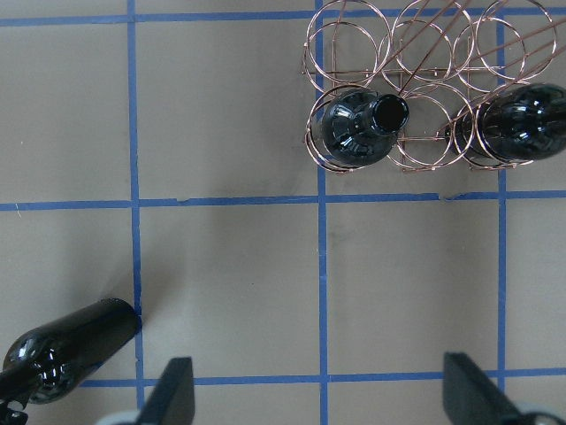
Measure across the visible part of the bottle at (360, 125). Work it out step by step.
Actual size ≈ 6.9 cm
Endpoints: (326, 108), (394, 142)
Size in pixels = √((394 − 326)² + (142 − 108)²) = 76 px
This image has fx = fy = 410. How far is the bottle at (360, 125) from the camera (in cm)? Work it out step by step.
Depth = focal length × actual size / size in pixels = 410 × 6.9 / 76 = 37.2 cm
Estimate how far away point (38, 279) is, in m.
0.541
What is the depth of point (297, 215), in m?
0.539
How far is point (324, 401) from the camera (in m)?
0.547
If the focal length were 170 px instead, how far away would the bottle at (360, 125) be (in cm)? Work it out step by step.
Depth = focal length × actual size / size in pixels = 170 × 6.9 / 76 = 15.4 cm
